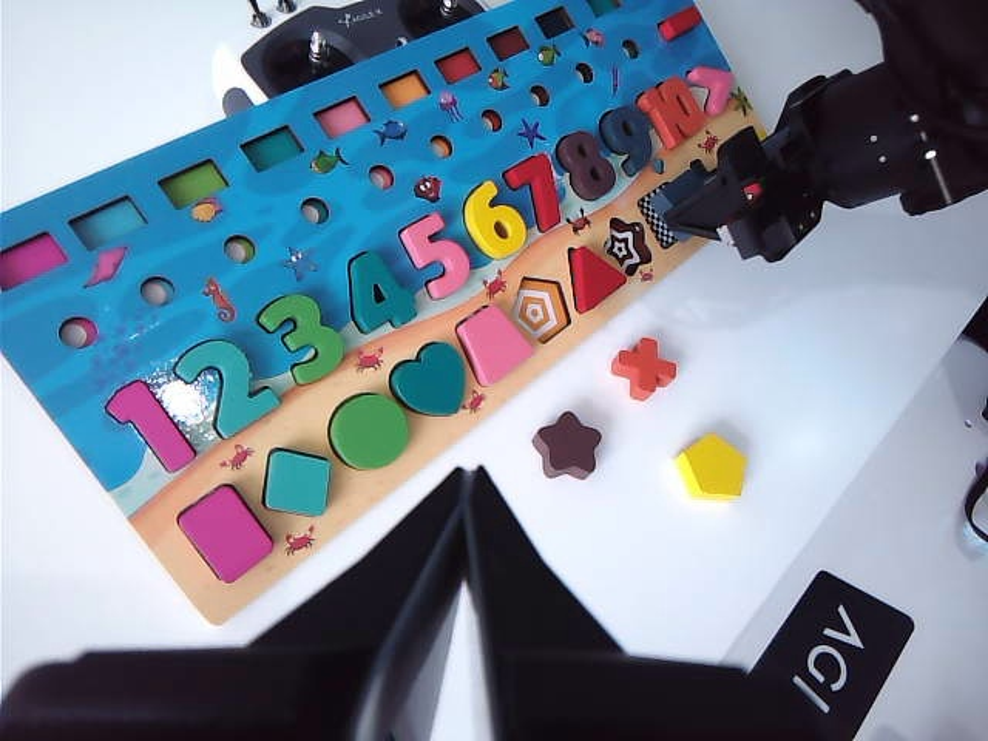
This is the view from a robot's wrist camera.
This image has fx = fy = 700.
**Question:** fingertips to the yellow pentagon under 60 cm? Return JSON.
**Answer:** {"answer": true}

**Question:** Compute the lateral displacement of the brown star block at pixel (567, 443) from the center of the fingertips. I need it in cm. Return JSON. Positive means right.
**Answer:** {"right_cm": 2.9}

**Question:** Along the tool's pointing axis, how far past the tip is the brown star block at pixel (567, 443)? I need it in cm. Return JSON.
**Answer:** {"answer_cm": 18.3}

